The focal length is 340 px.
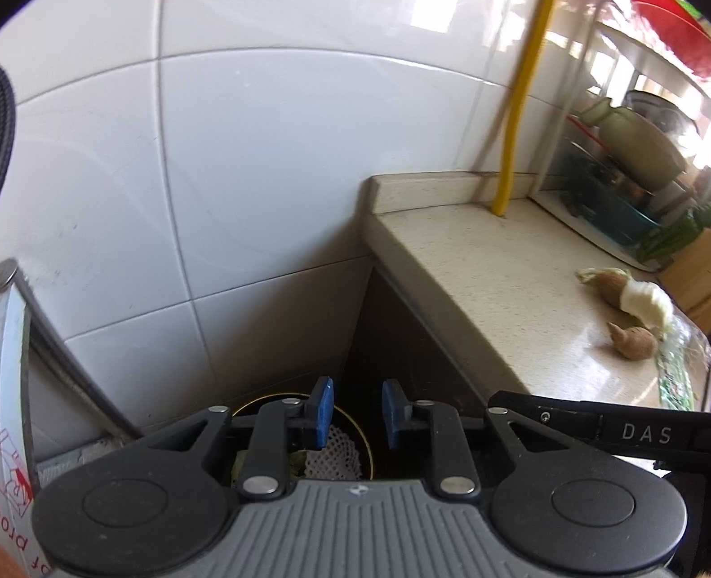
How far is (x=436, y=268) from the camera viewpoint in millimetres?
309

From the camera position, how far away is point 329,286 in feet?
1.40

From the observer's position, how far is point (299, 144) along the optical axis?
0.893 feet

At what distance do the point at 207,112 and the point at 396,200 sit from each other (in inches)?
8.58

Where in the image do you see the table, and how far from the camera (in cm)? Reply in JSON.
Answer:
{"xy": [512, 283], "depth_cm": 31.5}

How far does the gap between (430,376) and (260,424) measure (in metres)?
0.32

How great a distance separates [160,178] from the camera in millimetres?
226

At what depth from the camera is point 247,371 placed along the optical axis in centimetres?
46.6

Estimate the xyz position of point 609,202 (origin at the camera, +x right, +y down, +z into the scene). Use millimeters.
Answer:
(400, -144, 406)

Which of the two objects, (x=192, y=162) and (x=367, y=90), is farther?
(x=367, y=90)

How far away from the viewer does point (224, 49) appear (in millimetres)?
180

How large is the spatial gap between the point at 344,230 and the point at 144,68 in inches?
10.55

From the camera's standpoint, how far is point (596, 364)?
0.26 meters

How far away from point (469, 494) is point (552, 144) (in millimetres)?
532

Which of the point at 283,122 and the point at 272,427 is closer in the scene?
the point at 272,427

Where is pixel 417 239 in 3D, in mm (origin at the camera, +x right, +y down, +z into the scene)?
(63, -51, 338)

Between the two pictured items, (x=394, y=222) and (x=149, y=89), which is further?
(x=394, y=222)

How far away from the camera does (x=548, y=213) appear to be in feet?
1.54
